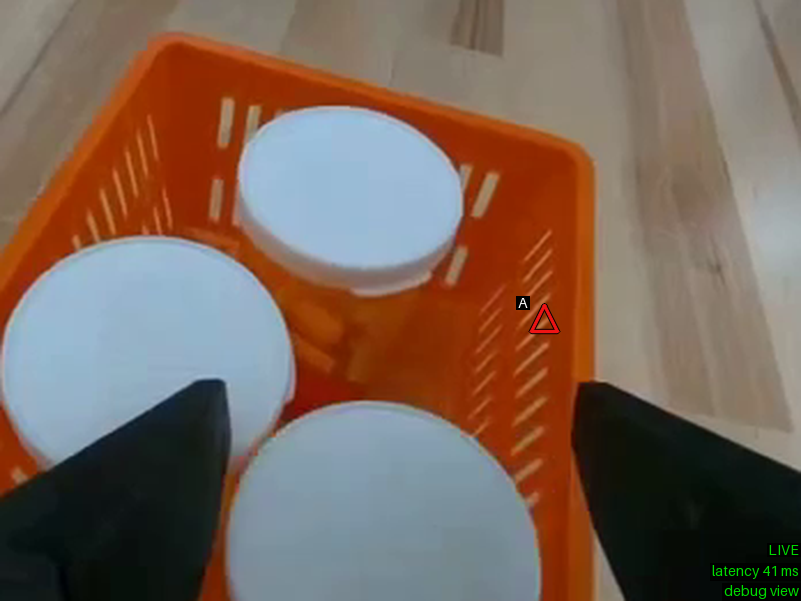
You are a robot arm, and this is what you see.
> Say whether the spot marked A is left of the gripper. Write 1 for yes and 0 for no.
0
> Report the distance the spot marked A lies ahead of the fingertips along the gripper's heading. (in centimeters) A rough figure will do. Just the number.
6
